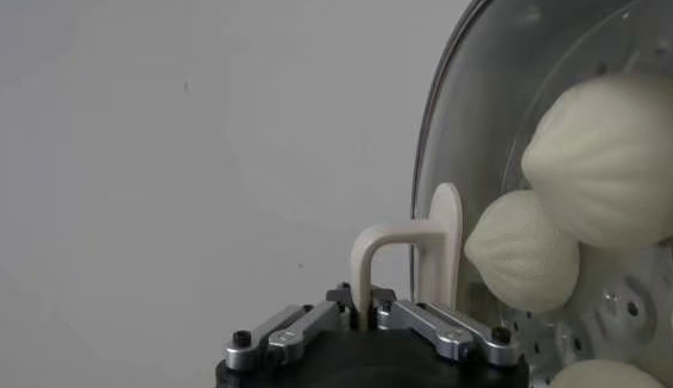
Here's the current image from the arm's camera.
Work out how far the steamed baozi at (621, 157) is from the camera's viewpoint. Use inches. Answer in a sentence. The steamed baozi at (621, 157) appears at a camera distance of 6.1 in.
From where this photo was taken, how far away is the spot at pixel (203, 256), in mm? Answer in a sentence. The spot at pixel (203, 256) appears at a camera distance of 504 mm.
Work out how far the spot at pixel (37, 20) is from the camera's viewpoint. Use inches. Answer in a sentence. The spot at pixel (37, 20) appears at a camera distance of 18.5 in.
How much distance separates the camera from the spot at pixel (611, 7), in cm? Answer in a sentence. The distance between the lens and the spot at pixel (611, 7) is 18.7 cm.
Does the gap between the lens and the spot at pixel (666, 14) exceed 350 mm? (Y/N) N
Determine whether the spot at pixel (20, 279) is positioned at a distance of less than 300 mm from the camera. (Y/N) N
